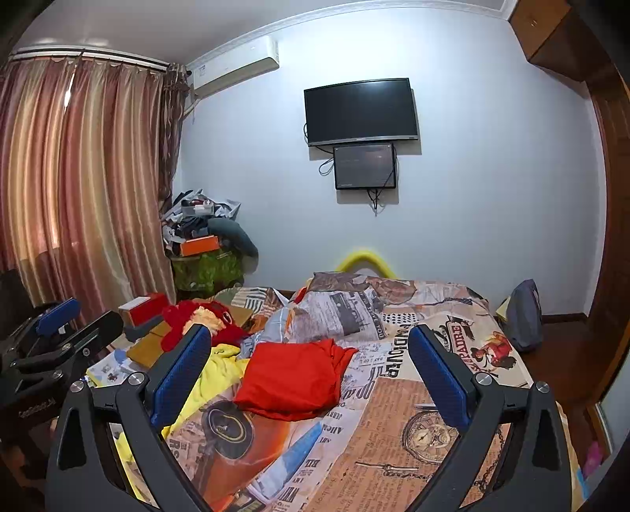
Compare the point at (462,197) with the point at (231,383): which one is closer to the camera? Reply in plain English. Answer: It's the point at (231,383).
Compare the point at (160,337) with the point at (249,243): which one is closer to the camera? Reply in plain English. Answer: It's the point at (160,337).
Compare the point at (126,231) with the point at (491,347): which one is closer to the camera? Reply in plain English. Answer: It's the point at (491,347).
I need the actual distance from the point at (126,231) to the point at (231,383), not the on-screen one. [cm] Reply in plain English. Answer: About 163cm apart.
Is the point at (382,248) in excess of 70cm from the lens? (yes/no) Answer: yes
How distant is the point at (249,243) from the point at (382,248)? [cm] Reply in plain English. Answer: The distance is about 99cm.
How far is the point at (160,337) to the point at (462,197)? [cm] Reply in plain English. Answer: It's about 179cm.
